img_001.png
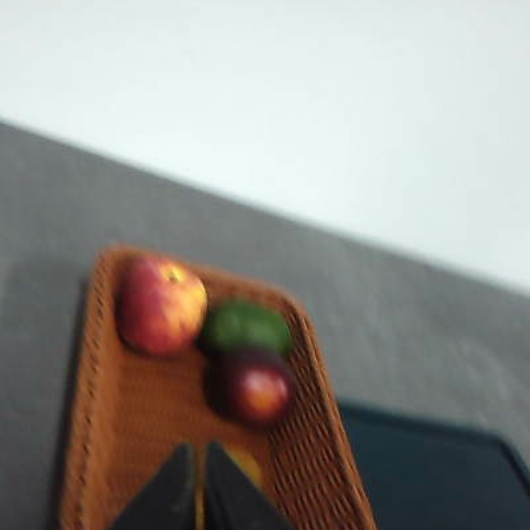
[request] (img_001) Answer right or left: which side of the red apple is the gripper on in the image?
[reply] right
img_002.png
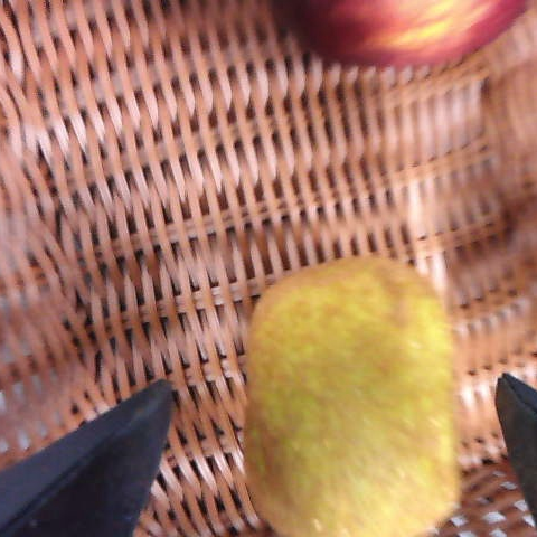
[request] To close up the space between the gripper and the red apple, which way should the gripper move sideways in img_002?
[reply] right
